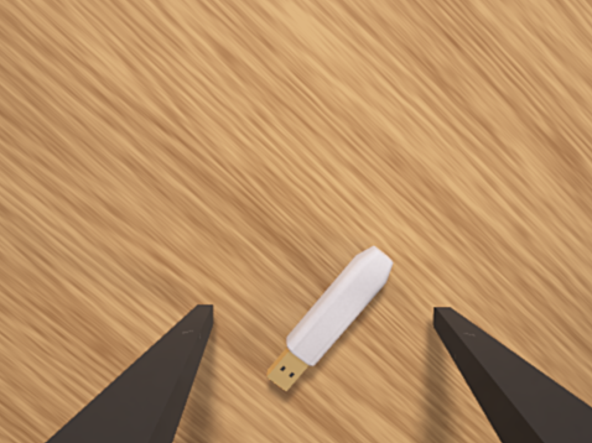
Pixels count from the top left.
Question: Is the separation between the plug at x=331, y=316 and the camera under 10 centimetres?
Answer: no

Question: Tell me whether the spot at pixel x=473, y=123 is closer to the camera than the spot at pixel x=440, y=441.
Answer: yes

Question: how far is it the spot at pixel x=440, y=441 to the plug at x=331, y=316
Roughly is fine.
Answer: Best guess: 6 centimetres.

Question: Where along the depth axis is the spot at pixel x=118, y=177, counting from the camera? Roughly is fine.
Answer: The depth is 16 centimetres.

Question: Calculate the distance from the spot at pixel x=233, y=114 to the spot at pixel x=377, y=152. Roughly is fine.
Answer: Looks like 5 centimetres.

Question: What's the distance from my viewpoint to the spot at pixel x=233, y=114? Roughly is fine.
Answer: Roughly 15 centimetres from the viewpoint.

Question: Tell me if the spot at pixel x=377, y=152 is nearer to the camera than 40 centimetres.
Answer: yes

